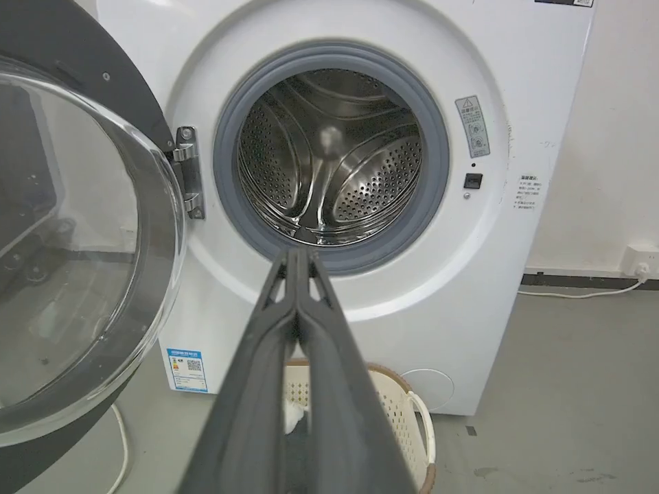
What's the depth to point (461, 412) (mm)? Measured from the camera, point (461, 412) is 653mm away.
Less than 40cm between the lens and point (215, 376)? no
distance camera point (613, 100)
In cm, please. Point (613, 100) has a depth from the camera of 88.7cm.
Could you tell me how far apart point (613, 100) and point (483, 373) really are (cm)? The actual distance between point (613, 100) and point (483, 373) is close to 82.5cm.
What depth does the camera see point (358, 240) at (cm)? The z-distance from the camera to point (358, 240) is 55.6cm.
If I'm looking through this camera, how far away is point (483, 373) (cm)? In camera coordinates, point (483, 373) has a depth of 60.4cm.
